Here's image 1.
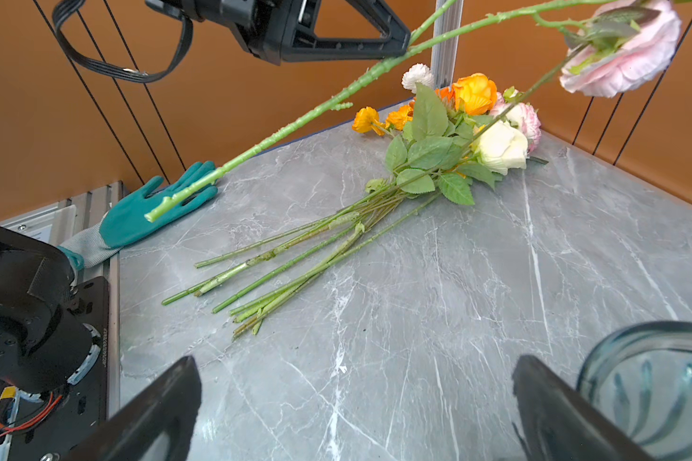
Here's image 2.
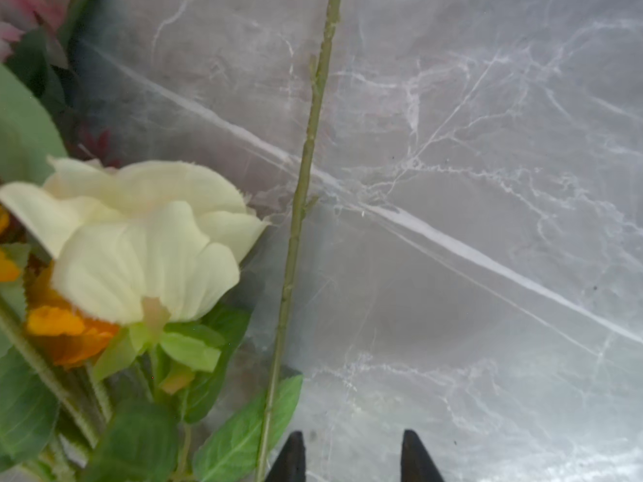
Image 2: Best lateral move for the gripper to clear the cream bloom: right.
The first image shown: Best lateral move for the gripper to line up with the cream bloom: right.
